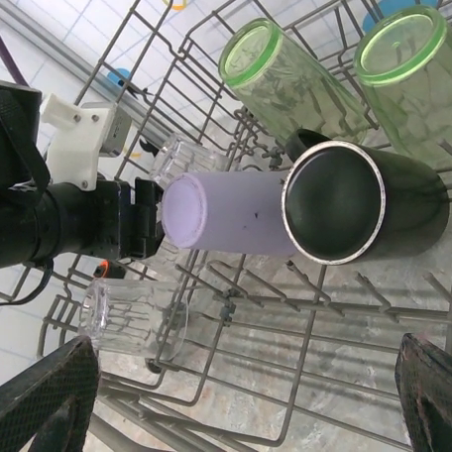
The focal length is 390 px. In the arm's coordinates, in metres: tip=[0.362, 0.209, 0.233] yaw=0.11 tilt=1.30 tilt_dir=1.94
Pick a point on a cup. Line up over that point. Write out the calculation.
Cup: pixel (212, 211)
Going straight down, the gripper lands: right of the picture
Error right in the picture: about -0.101 m
Error up in the picture: about 0.164 m
Picture right, in the arm's axes = (cos(yaw), sin(yaw)) = (cos(0.11), sin(0.11)) = (0.994, 0.110)
Picture up, in the arm's axes = (-sin(yaw), cos(yaw)) = (-0.110, 0.994)
Move = error right * picture right + error up * picture up = -0.101 * (0.994, 0.110) + 0.164 * (-0.110, 0.994) = (-0.118, 0.152) m
New position = tip + move = (0.362, 0.209) + (-0.118, 0.152) = (0.244, 0.361) m
Distance to move = sqrt((-0.118)^2 + 0.152^2) = 0.192 m
Lined up before moving (within 0.02 m)? 0.192 >= 0.02, so no
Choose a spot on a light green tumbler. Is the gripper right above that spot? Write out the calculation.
Light green tumbler: pixel (428, 90)
Going straight down, the gripper lands: right of the picture
Error right in the picture: about 0.063 m, ignoring height (the point only appears left of the landing spot because of the viewpoint)
Error up in the picture: about 0.197 m
Picture right, in the arm's axes = (cos(yaw), sin(yaw)) = (cos(0.11), sin(0.11)) = (0.994, 0.110)
Picture up, in the arm's axes = (-sin(yaw), cos(yaw)) = (-0.110, 0.994)
Move = error right * picture right + error up * picture up = 0.063 * (0.994, 0.110) + 0.197 * (-0.110, 0.994) = (0.041, 0.203) m
New position = tip + move = (0.362, 0.209) + (0.041, 0.203) = (0.403, 0.412) m
Distance to move = sqrt(0.041^2 + 0.203^2) = 0.207 m
Lined up (within 0.02 m)? 0.207 >= 0.02, so no
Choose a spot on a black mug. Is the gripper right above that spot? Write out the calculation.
Black mug: pixel (358, 201)
Going straight down, the gripper lands: right of the picture
Error right in the picture: about 0.001 m
Error up in the picture: about 0.127 m
Picture right, in the arm's axes = (cos(yaw), sin(yaw)) = (cos(0.11), sin(0.11)) = (0.994, 0.110)
Picture up, in the arm's axes = (-sin(yaw), cos(yaw)) = (-0.110, 0.994)
Move = error right * picture right + error up * picture up = 0.001 * (0.994, 0.110) + 0.127 * (-0.110, 0.994) = (-0.013, 0.126) m
New position = tip + move = (0.362, 0.209) + (-0.013, 0.126) = (0.349, 0.335) m
Distance to move = sqrt((-0.013)^2 + 0.126^2) = 0.127 m
Lined up (within 0.02 m)? 0.127 >= 0.02, so no
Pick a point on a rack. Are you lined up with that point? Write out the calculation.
Rack: pixel (287, 363)
Going straight down, the gripper lands: right of the picture
Error right in the picture: about -0.147 m
Error up in the picture: about 0.104 m
Picture right, in the arm's axes = (cos(yaw), sin(yaw)) = (cos(0.11), sin(0.11)) = (0.994, 0.110)
Picture up, in the arm's axes = (-sin(yaw), cos(yaw)) = (-0.110, 0.994)
Move = error right * picture right + error up * picture up = -0.147 * (0.994, 0.110) + 0.104 * (-0.110, 0.994) = (-0.158, 0.087) m
New position = tip + move = (0.362, 0.209) + (-0.158, 0.087) = (0.204, 0.296) m
Distance to move = sqrt((-0.158)^2 + 0.087^2) = 0.180 m
Lined up (within 0.02 m)? 0.180 >= 0.02, so no
